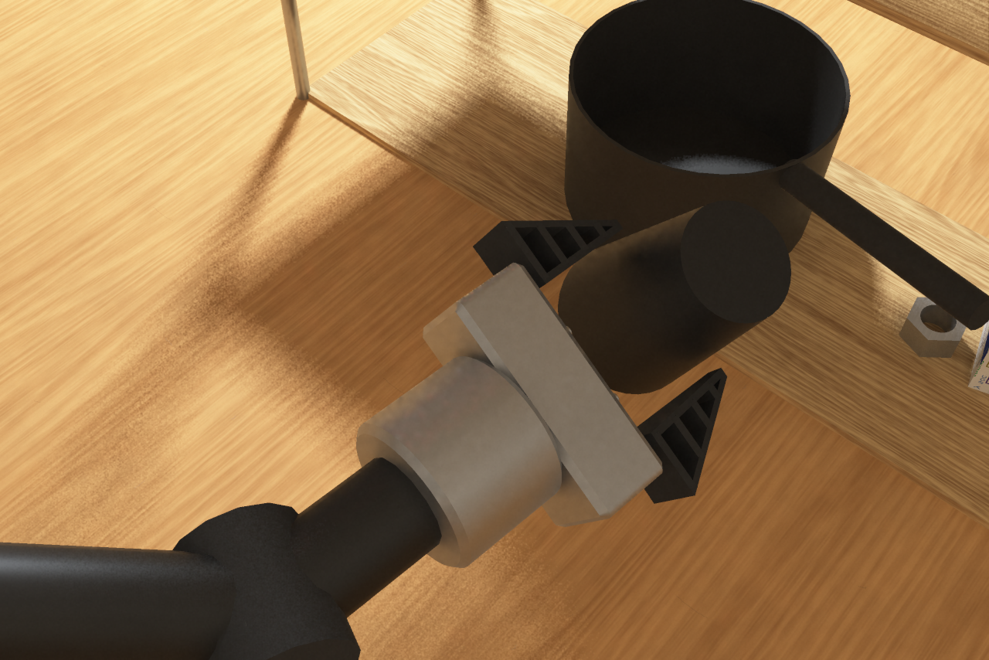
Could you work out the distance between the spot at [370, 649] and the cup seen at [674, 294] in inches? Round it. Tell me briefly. Just about 13 in.
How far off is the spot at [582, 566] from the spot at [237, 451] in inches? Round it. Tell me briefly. About 10 in.
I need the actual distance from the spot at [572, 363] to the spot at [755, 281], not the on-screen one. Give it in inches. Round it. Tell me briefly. That's roughly 3 in.
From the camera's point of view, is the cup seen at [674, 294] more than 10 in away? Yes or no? Yes.
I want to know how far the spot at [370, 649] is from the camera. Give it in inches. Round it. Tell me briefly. Its depth is about 27 in.
